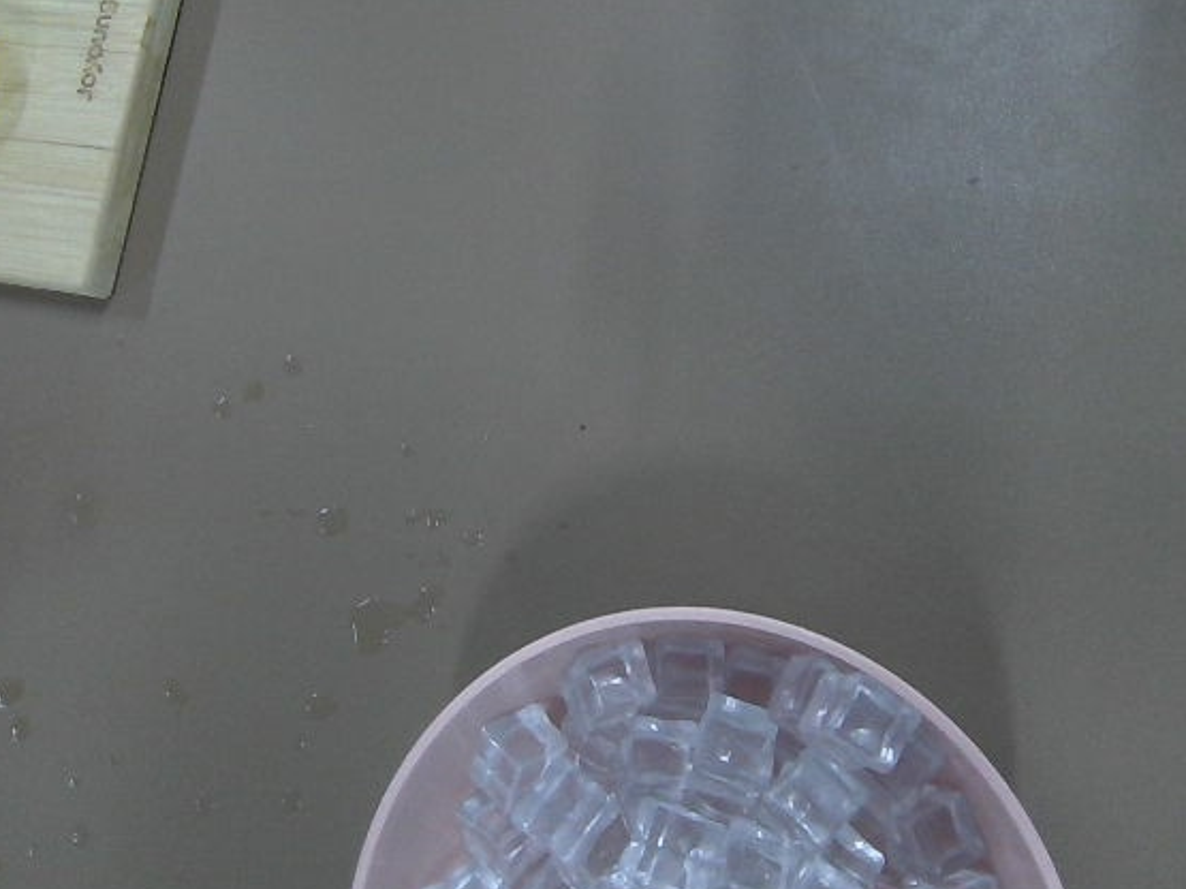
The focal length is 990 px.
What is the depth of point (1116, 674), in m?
0.335
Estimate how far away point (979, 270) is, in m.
0.362
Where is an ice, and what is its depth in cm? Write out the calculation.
Position in the image: (855, 716)
Edges: (811, 696), (905, 743)
Apparent span = sqrt((905 - 811)**2 + (743 - 696)**2) = 105 px
Real span ~ 2.8 cm
Depth = focal length * real span / apparent span = 990 * 2.8 / 105 = 26.4 cm
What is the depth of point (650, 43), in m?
0.403
